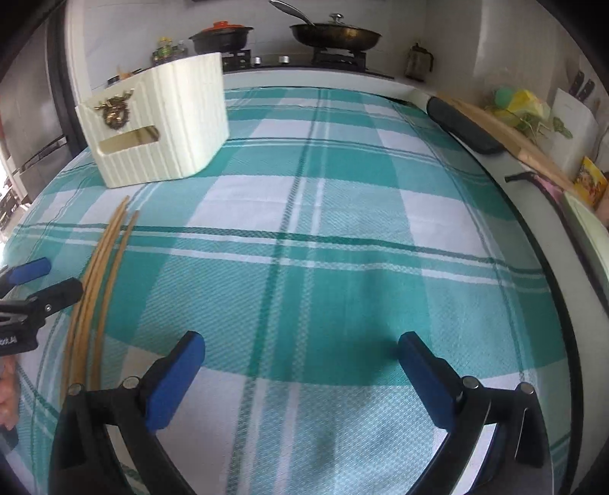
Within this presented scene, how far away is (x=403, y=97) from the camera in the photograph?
450mm

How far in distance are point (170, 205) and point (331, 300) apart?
163 millimetres

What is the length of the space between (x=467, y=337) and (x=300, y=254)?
12.3 centimetres

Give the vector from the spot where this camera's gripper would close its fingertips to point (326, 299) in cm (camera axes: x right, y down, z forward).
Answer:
(1.3, -1.6, 0.2)

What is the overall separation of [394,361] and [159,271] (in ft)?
0.51

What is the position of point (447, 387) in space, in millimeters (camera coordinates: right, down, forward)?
(51, 43, 61)

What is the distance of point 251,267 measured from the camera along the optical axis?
0.14 metres

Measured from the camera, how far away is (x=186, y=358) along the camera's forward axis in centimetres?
8.5

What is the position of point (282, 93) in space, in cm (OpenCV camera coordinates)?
(-4.1, -38.8, 43.3)

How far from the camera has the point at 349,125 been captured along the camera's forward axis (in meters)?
0.31

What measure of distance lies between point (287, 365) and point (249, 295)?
0.151 ft

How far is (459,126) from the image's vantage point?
0.28 metres

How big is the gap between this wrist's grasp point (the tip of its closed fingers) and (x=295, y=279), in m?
0.03

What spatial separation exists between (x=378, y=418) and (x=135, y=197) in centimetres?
27.7

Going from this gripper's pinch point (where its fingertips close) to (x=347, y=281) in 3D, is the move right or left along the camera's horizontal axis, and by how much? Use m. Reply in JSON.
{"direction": "right", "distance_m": 0.027}

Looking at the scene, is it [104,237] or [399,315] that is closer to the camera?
[399,315]

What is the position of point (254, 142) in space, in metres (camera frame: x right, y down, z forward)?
(-0.055, -0.147, 0.255)

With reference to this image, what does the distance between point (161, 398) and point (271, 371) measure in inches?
2.25

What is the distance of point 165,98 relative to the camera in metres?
0.14

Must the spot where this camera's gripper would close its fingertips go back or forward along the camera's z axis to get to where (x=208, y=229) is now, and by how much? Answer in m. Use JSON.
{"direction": "forward", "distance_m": 0.035}

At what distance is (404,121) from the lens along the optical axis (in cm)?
34.9

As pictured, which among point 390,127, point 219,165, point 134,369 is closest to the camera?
point 134,369

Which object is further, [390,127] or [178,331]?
[390,127]

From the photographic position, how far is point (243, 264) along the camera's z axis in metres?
0.15

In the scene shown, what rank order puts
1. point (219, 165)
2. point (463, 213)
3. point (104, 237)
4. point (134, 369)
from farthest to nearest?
1. point (219, 165)
2. point (463, 213)
3. point (104, 237)
4. point (134, 369)

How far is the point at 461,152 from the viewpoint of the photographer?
0.956 ft

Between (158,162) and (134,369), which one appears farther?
(158,162)
